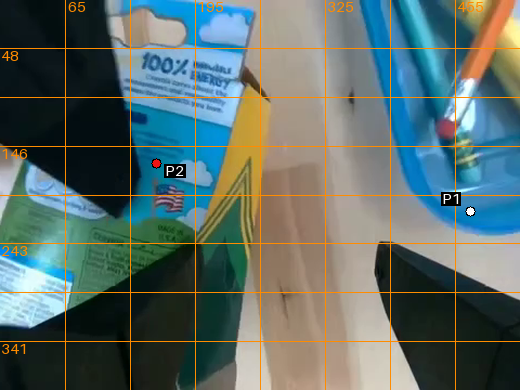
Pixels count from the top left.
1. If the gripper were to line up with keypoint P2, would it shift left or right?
Left.
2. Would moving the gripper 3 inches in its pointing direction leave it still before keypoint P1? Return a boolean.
False
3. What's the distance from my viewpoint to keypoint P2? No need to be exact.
4 inches.
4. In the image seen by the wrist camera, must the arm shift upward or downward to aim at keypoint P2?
Up.
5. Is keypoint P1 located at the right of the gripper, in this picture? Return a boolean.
True
